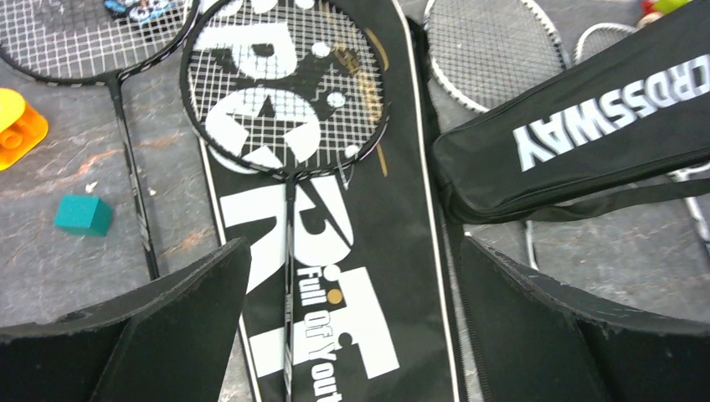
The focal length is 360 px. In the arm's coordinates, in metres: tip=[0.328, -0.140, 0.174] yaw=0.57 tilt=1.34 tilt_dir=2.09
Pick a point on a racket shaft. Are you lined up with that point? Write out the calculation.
Racket shaft: pixel (114, 85)
Spot straight below the gripper: (322, 308)
Gap right in the image ≈ -0.192 m
Gap up in the image ≈ 0.184 m
Image right, in the arm's axes = (cos(yaw), sin(yaw)) = (cos(0.57), sin(0.57)) = (0.842, 0.540)
Image up, in the arm's axes = (-sin(yaw), cos(yaw)) = (-0.540, 0.842)
Move = gap right · image right + gap up · image up = -0.192 · (0.842, 0.540) + 0.184 · (-0.540, 0.842) = (-0.261, 0.051) m
Goal = tip + move = (0.328, -0.140) + (-0.261, 0.051) = (0.067, -0.089) m
Distance to move = √((-0.261)² + 0.051²) = 0.266 m
Lined up (within 0.02 m)? 0.266 ≥ 0.02, so no
